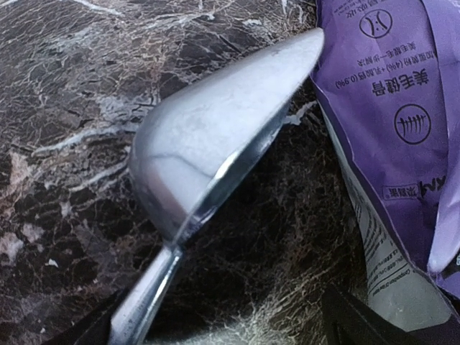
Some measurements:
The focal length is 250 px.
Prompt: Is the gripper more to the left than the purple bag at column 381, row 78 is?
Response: Yes.

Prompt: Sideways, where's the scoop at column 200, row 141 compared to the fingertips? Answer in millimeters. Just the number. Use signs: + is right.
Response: -8

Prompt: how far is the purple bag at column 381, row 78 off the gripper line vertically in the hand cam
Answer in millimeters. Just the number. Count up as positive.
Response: +90

